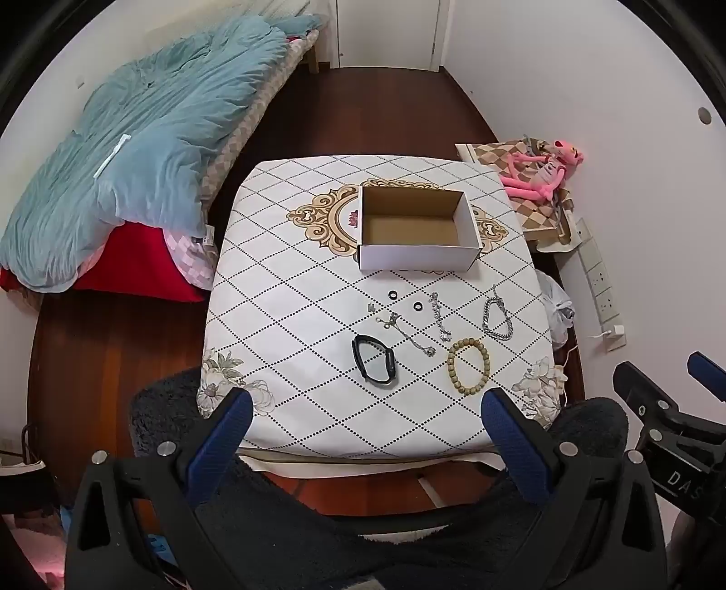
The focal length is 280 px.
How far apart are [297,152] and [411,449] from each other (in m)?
1.380

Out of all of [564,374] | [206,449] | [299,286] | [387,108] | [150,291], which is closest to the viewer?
[206,449]

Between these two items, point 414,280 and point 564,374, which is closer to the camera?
point 414,280

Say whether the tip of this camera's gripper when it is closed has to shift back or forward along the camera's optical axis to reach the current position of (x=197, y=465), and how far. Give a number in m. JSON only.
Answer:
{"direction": "back", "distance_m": 0.069}

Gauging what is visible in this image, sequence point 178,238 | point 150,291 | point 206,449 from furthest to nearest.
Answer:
point 150,291, point 178,238, point 206,449

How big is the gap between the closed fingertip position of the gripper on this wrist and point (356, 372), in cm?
25.7

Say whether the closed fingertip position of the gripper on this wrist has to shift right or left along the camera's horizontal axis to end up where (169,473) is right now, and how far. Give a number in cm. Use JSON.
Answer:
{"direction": "left", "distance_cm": 5.4}

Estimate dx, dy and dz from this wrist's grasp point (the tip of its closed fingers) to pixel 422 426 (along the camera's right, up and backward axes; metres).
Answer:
(0.079, -0.127, -0.221)

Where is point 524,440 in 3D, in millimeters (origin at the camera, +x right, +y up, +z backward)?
(52, -43, -73)

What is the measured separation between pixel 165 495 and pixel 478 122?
1.946 m

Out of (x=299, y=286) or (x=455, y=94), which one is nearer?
(x=299, y=286)

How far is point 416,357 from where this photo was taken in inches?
15.38

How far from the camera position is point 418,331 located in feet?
1.332

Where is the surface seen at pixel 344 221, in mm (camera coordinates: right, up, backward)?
(-37, 156, -483)

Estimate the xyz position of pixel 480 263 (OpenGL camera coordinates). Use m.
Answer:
(0.202, 0.077, -0.453)

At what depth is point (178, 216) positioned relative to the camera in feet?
1.445

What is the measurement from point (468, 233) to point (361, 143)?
1.124 meters

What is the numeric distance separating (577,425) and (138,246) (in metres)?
0.956

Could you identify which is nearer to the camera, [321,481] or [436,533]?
[436,533]

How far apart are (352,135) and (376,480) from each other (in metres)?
1.542

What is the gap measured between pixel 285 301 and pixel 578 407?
510 millimetres

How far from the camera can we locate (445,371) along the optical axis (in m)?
0.382

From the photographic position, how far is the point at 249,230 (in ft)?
1.559

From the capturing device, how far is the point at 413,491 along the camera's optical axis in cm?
68.3

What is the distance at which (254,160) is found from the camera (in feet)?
3.963

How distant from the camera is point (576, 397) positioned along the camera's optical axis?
2.356ft

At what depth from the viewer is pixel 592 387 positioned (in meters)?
0.663
